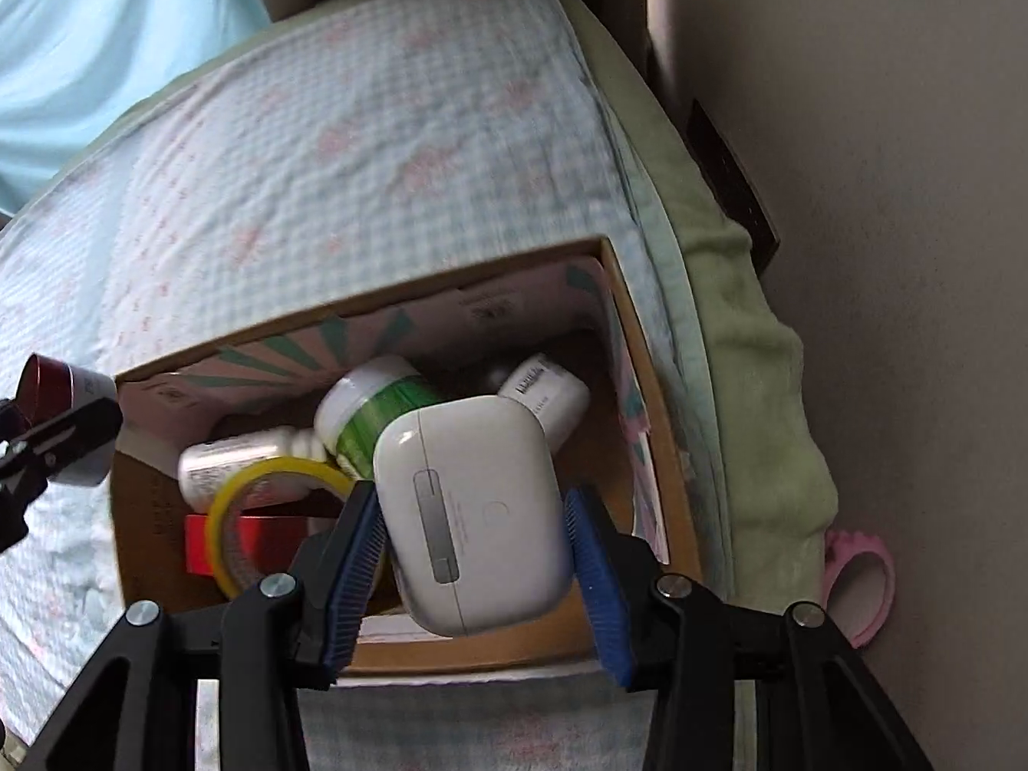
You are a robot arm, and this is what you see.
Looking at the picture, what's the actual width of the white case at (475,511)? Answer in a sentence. In reality, the white case at (475,511) is 1.6in wide.
